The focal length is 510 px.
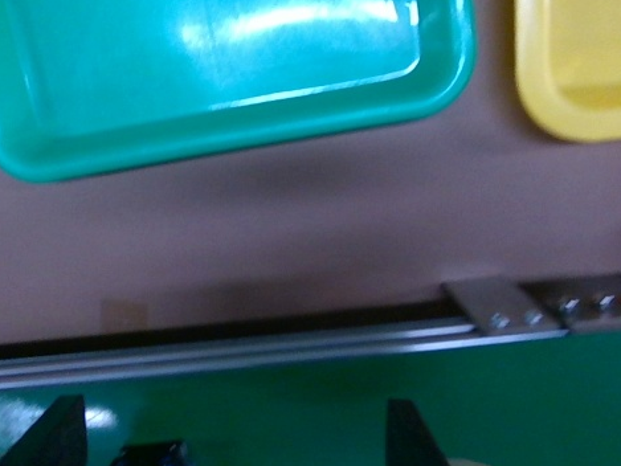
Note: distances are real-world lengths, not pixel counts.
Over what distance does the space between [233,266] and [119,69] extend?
4.94 inches

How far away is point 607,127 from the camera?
248 mm

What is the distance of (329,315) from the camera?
0.995ft

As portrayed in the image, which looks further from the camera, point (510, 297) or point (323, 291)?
point (323, 291)

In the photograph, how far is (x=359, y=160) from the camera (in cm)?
28.0

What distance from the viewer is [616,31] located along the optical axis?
261 millimetres

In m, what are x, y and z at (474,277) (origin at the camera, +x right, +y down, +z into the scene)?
(0.092, 0.025, 0.296)

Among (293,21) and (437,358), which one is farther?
(293,21)

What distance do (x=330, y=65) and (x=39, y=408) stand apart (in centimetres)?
22.7

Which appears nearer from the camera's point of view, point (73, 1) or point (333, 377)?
point (333, 377)

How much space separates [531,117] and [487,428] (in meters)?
0.157

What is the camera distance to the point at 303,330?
306 millimetres

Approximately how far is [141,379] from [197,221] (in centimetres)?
9.3

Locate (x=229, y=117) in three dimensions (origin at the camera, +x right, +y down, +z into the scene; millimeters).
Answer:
(-42, -61, 265)

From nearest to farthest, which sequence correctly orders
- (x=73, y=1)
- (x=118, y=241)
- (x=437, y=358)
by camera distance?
(x=437, y=358)
(x=73, y=1)
(x=118, y=241)

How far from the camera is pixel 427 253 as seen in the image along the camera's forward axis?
29.3 cm

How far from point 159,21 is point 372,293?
0.189 meters

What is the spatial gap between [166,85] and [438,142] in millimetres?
149

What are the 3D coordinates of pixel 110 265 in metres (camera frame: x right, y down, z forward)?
(-0.119, 0.019, 0.297)

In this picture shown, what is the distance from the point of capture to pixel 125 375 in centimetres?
23.9

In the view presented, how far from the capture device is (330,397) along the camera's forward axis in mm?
240

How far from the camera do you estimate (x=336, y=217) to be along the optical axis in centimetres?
28.8

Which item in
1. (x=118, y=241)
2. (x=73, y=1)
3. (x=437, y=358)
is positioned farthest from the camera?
(x=118, y=241)
